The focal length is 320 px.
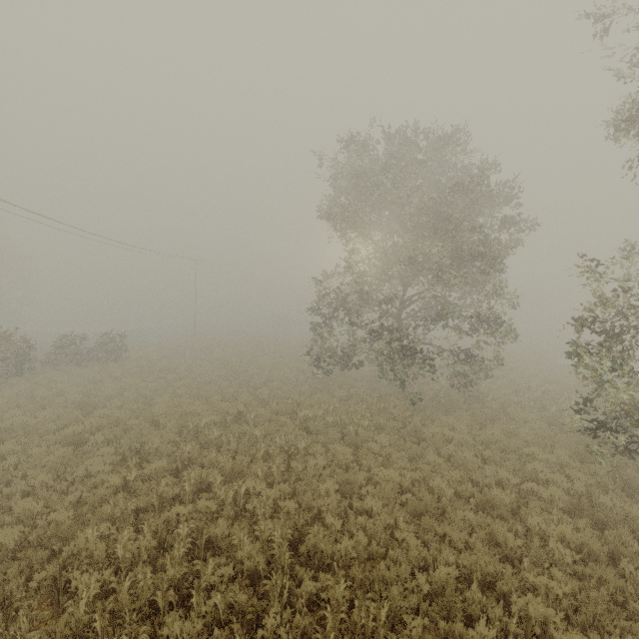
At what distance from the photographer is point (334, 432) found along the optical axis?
1245 cm

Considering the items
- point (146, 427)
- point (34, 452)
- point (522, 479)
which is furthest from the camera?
point (146, 427)

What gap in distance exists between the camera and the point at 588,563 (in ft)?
20.9

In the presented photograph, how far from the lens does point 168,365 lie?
24.5 meters

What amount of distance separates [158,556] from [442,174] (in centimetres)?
1813

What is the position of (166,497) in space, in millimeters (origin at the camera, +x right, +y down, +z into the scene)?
(-3849, 4476, 8023)

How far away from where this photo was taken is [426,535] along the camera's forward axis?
7176mm

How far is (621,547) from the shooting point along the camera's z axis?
20.6 ft

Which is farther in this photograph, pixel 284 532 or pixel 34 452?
pixel 34 452

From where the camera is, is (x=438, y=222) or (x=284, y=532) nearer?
(x=284, y=532)

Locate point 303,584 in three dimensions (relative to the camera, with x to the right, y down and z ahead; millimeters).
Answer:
(-296, 4764, 5742)

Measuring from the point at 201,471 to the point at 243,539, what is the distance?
370 centimetres

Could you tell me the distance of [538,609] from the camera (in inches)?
199

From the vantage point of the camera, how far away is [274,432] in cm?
1238

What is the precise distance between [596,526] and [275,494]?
8.05 m

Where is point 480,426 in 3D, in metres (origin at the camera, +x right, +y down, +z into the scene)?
(7.01, 4.67, 13.90)

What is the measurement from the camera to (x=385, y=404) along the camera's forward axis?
16.2 metres

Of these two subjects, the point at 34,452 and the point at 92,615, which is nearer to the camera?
the point at 92,615

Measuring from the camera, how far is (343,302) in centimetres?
1820

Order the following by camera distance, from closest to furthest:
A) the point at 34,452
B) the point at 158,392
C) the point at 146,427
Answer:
the point at 34,452 < the point at 146,427 < the point at 158,392

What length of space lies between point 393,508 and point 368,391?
11.2m

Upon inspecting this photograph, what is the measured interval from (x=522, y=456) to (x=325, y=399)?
889 centimetres

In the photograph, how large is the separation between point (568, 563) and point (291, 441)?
756cm
